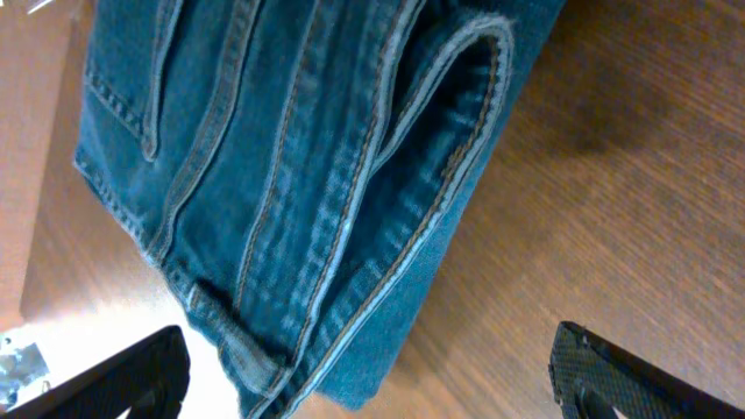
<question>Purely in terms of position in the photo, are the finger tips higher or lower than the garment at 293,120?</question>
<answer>The finger tips are lower in the photo.</answer>
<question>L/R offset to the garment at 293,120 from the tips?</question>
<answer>Roughly 2.4 centimeters left.</answer>
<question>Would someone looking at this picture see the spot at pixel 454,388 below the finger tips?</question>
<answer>Yes.</answer>
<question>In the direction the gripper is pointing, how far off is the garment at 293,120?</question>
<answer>Something like 4.8 centimeters.</answer>
